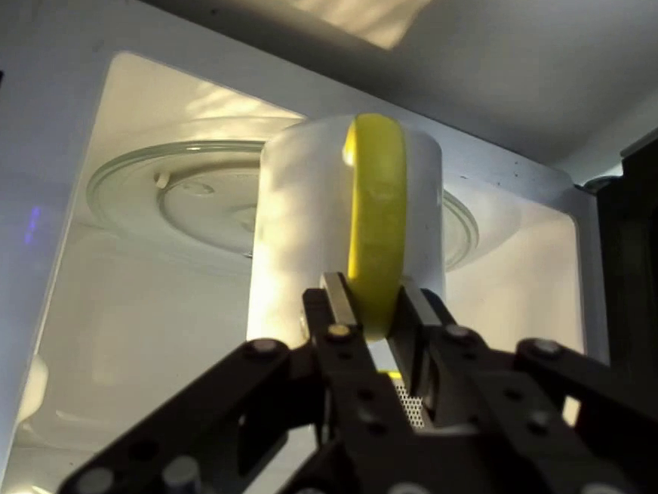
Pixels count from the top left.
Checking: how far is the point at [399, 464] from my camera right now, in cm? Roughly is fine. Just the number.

8

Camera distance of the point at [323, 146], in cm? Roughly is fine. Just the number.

18

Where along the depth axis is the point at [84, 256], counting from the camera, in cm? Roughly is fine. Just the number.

43

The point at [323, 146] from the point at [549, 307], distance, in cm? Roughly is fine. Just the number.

22

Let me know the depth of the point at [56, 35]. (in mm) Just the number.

195

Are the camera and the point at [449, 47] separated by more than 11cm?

yes

